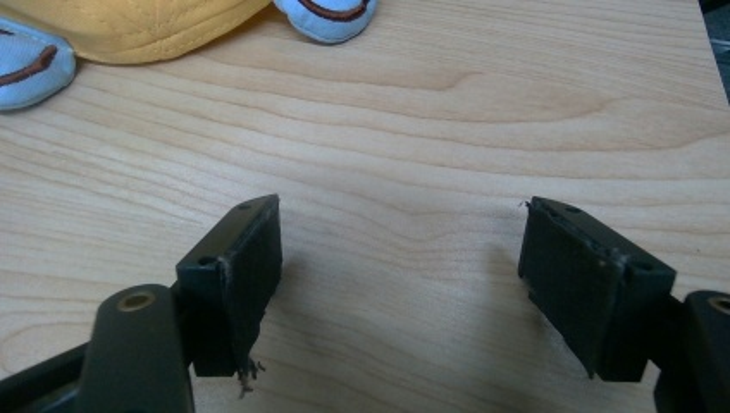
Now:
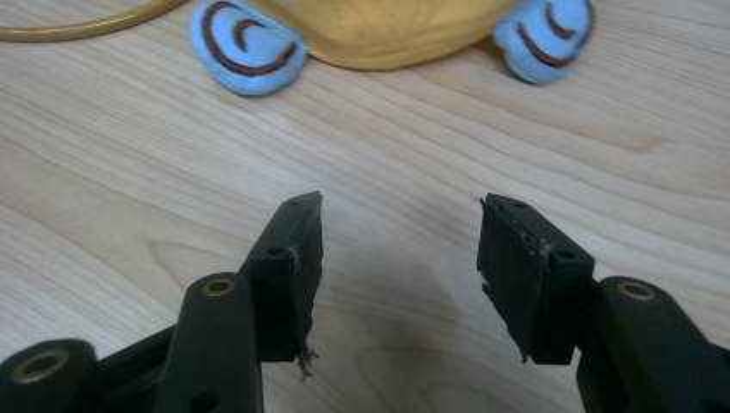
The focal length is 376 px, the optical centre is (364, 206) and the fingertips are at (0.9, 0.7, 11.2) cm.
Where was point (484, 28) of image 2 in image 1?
out of view
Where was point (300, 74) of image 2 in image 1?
[72, 80]
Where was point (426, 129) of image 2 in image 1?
[210, 111]
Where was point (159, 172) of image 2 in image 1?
out of view
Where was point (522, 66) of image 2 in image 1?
[307, 26]
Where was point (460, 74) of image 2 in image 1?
[253, 50]
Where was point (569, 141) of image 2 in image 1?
[368, 94]
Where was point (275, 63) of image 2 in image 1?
[26, 69]
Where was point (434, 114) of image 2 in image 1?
[221, 94]
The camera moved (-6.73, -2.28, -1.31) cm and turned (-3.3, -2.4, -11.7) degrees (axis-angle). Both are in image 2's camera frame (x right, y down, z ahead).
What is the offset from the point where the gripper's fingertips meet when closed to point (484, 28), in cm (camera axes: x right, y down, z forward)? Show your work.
In image 1: out of view, so can't triangulate
Estimated depth ≈ 15.3 cm
Right of the camera = (x - centre x) * depth / focal length = (484 - 364) * 15.3 / 376 = 4.9 cm
Down from the camera = (y - centre y) * depth / focal length = (28 - 206) * 15.3 / 376 = -7.2 cm
From the fingertips = (right, down, depth) - fingertips = (4.9, -7.2, 15.3) - (0.9, 0.7, 11.2) = (4.0, -7.9, 4.1) cm
Between the fingers? no
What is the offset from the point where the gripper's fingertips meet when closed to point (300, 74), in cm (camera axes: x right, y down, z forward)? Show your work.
In image 1: (72, 80)
Lens distortion: small
With the camera's turn undone = (72, 80) rotated by (3.3, 2.4, 11.7) degrees = (123, 4)
Parallax in x = 123 - 300 = -177 px
Pixels from centre = 123 - 364 = -241 px
Depth = (focal length * move right - pixels from centre * move ahead) / parallax = (376 * (-6.73) - (-241) * (-1.31)) / (-177) = (-2530.48 - 315.71) / (-177) = -2846.19 / (-177) = 16.1 cm
Right of the camera = (x - centre x) * depth / focal length = (300 - 364) * 16.1 / 376 = -2.7 cm
Down from the camera = (y - centre y) * depth / focal length = (74 - 206) * 16.1 / 376 = -5.7 cm
From the fingertips = (right, down, depth) - fingertips = (-2.7, -5.7, 16.1) - (0.9, 0.7, 11.2) = (-3.6, -6.4, 4.9) cm
Between the fingers? no
